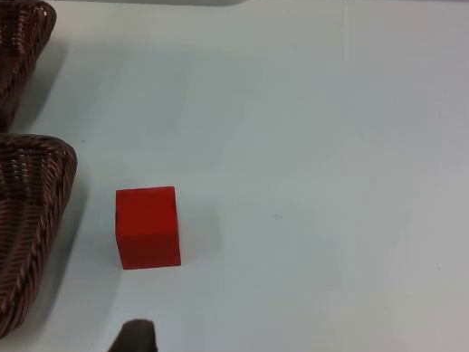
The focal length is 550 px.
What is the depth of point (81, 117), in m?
0.598
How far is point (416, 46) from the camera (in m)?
0.648
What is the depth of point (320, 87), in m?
0.609
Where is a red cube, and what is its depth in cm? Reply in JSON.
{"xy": [146, 220], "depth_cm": 43.7}
